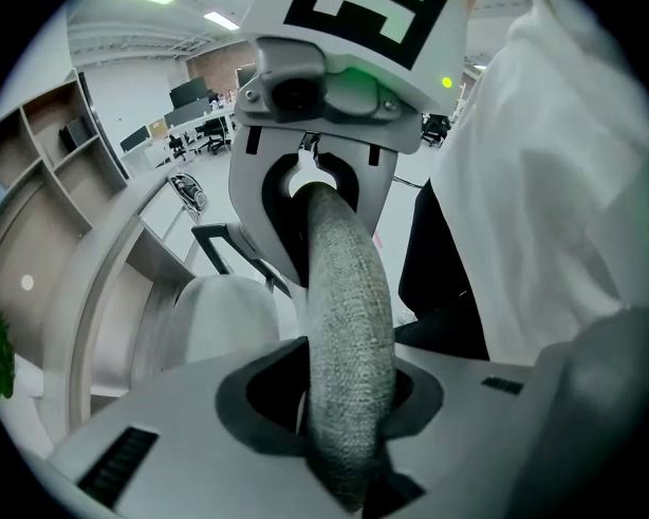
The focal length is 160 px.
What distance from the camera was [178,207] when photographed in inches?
19.64

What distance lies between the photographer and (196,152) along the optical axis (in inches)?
96.69

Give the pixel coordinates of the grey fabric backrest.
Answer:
[345, 326]

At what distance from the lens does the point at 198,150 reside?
8.050 feet

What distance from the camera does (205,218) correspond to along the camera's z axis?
128.6cm
